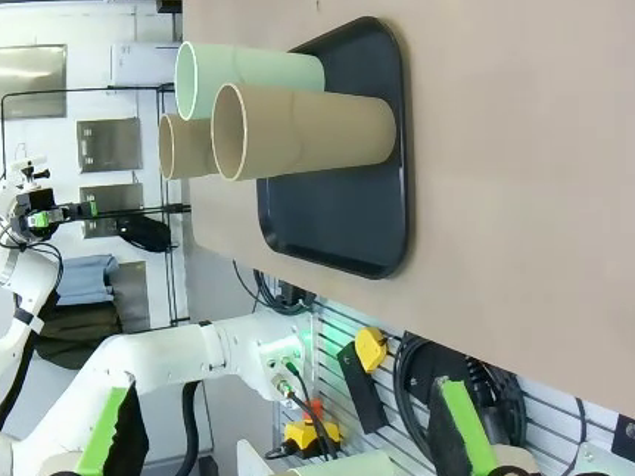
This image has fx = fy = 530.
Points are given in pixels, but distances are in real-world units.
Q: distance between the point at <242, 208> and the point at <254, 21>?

30.6 cm

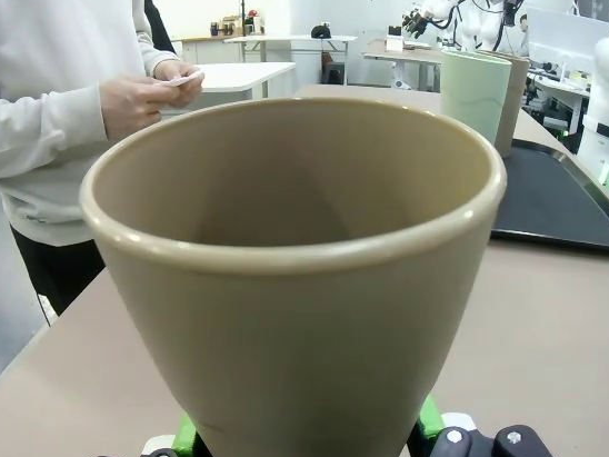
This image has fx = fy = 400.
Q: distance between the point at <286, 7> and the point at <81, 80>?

349.3 cm

